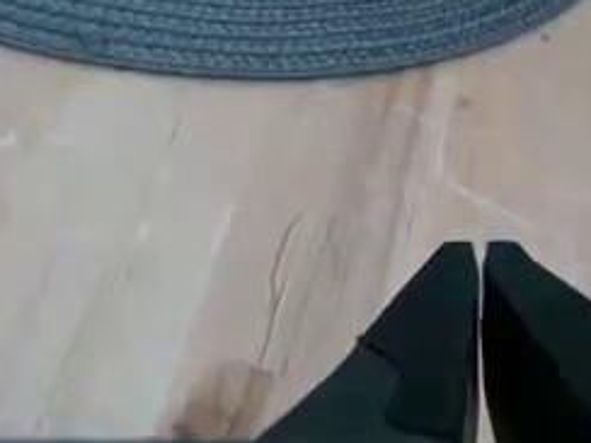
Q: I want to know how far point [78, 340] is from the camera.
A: 6.1 in
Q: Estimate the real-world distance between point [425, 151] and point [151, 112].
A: 2.6 in
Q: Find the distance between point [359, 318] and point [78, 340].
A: 2.2 in
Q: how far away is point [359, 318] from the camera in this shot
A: 6.6 in
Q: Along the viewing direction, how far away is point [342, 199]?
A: 7.2 in
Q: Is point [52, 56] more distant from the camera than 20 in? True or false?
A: false
